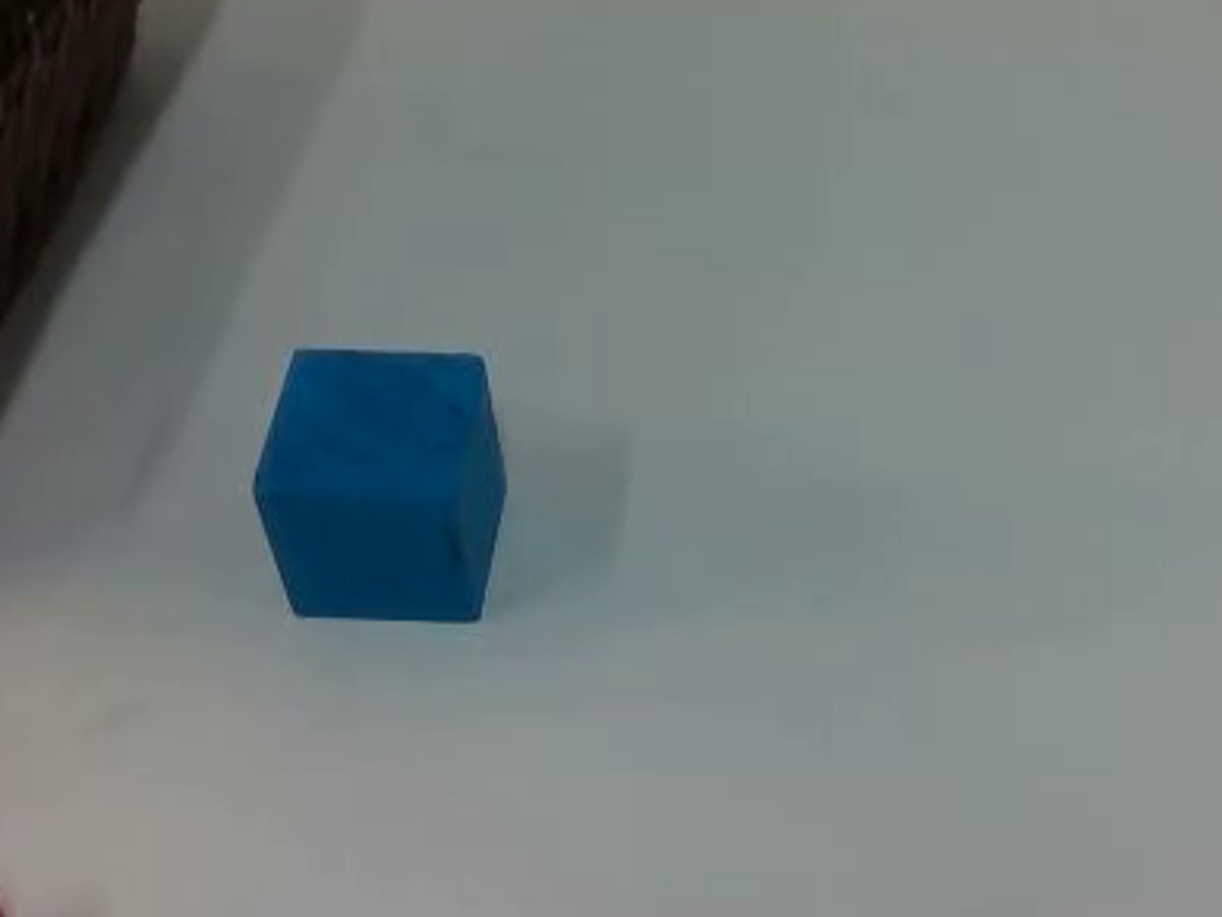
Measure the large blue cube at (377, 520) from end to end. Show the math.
Real size ≈ 6.9 cm
Opposite edges: (375, 620), (383, 352)
Apparent size = √((383 - 375)² + (620 - 352)²) = 268 px
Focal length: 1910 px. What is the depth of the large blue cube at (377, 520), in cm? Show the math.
Distance from the camera = focal length × real size / apparent size = 1910 × 6.9 / 268 = 49.2 cm
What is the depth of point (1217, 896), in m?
0.44
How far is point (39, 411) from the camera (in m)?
0.55
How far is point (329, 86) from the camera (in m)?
0.65
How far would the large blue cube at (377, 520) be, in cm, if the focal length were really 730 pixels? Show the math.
Distance from the camera = focal length × real size / apparent size = 730 × 6.9 / 268 = 18.8 cm
